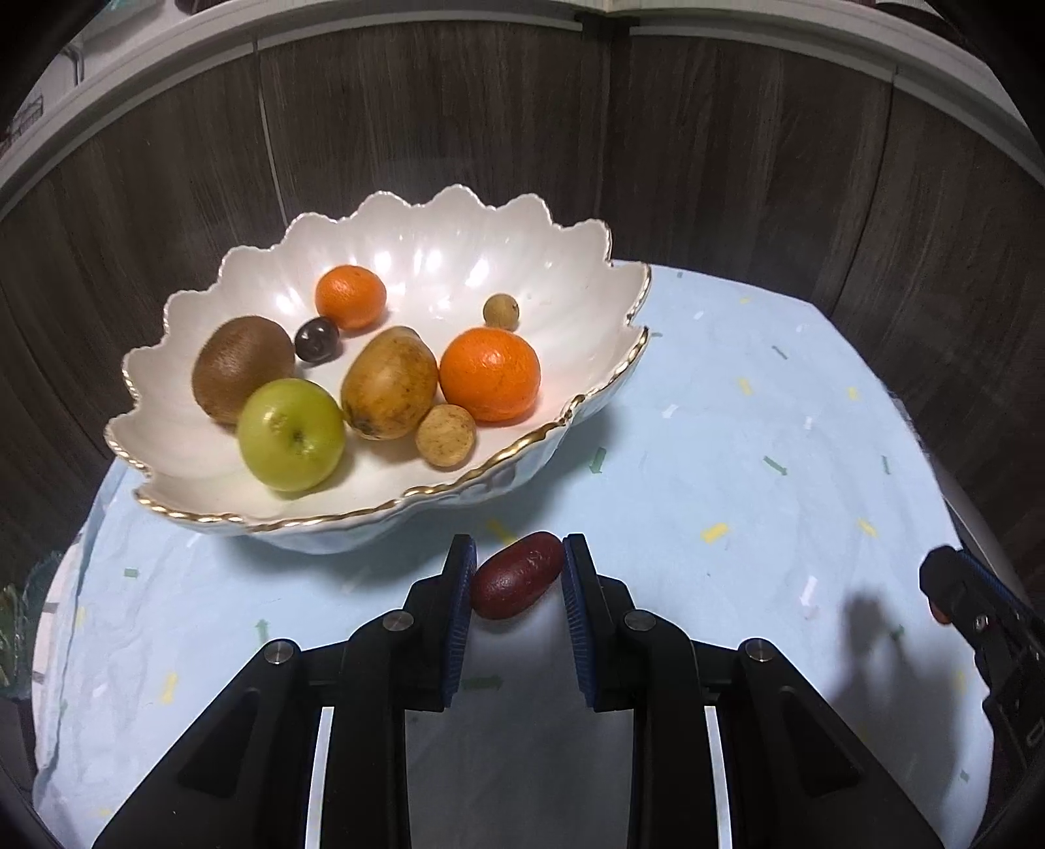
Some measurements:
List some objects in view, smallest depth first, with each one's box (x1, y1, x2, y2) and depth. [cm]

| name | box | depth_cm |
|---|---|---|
| green apple | [236, 378, 346, 492] | 13.7 |
| small tan longan | [415, 404, 476, 468] | 15.6 |
| brown kiwi | [191, 315, 295, 424] | 16.1 |
| orange tangerine | [440, 327, 541, 423] | 16.1 |
| dark purple grape | [295, 317, 340, 365] | 20.8 |
| orange tangerine | [315, 265, 387, 330] | 21.9 |
| small tan longan | [483, 293, 520, 331] | 22.6 |
| white scalloped bowl | [106, 185, 650, 553] | 26.8 |

